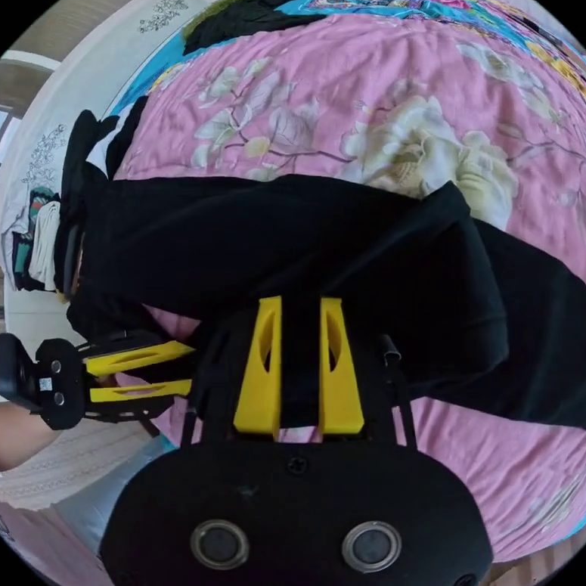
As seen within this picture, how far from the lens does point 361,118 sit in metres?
0.155

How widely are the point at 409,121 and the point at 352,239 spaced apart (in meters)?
0.130

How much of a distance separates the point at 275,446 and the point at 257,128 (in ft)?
0.917

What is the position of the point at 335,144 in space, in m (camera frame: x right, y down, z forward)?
(0.039, -0.139, 0.167)

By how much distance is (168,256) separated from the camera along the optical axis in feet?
0.710

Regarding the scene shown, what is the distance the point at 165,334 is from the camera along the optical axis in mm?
228

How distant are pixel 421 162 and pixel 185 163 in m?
0.284

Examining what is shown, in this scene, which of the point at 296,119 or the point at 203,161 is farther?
the point at 203,161

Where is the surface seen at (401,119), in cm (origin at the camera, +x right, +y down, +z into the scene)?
(9.7, -15.8, 13.9)

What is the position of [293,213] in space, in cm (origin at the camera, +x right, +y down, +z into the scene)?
(0.0, -6.6, 16.9)

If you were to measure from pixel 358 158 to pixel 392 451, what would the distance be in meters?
0.200

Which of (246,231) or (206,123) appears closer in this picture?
(246,231)

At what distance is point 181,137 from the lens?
25.2cm

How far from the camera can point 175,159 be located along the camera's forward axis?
9.89 inches

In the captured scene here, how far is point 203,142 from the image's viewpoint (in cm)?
23.0

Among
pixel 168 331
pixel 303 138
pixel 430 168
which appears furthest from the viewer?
pixel 168 331

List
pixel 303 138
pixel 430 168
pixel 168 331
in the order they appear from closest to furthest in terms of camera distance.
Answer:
1. pixel 430 168
2. pixel 303 138
3. pixel 168 331

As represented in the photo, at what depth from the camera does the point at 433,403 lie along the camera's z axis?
0.121 m

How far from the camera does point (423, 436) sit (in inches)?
4.76

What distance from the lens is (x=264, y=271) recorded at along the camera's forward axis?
179 mm

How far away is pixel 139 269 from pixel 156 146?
0.793 feet

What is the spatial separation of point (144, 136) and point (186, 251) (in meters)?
0.365
